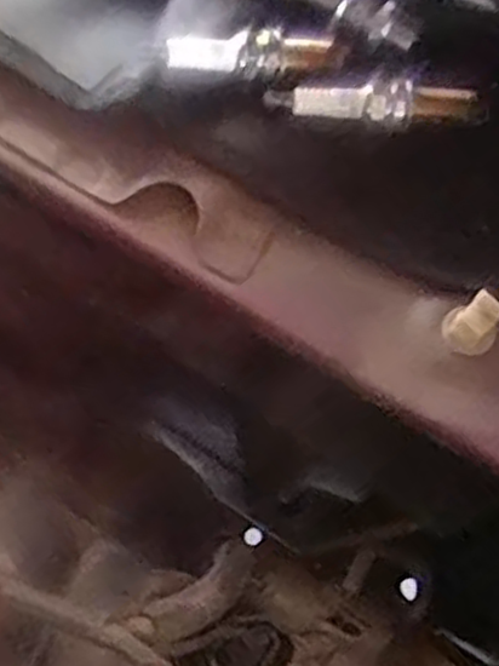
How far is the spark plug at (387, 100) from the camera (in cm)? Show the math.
Edge pixels: (267, 90), (486, 113)
Physical size ≈ 8.1 cm
Size in the image = √((486 − 267)² + (113 − 90)²) = 220 px
Focal length ≈ 890 px
Distance from the camera = focal length × physical size ÷ size in the image = 890 × 8.1 ÷ 220 = 32.8 cm
